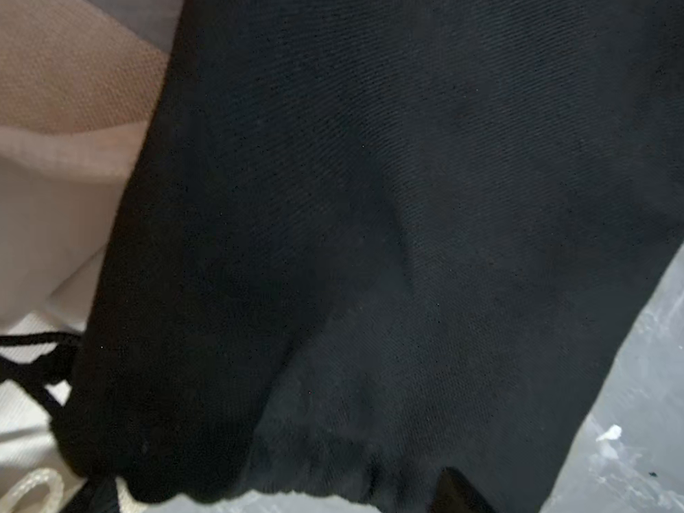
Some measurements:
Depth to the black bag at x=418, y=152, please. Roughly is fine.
approx. 14 cm
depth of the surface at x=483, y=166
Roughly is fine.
approx. 15 cm
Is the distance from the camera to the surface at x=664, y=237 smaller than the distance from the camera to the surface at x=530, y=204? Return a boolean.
false
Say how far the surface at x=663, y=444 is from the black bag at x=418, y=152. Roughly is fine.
approx. 21 cm
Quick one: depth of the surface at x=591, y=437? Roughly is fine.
approx. 23 cm
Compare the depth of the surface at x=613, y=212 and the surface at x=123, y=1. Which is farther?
the surface at x=613, y=212
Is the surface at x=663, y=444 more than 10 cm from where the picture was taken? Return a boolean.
true
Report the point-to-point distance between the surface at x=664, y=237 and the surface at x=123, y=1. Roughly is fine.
approx. 20 cm
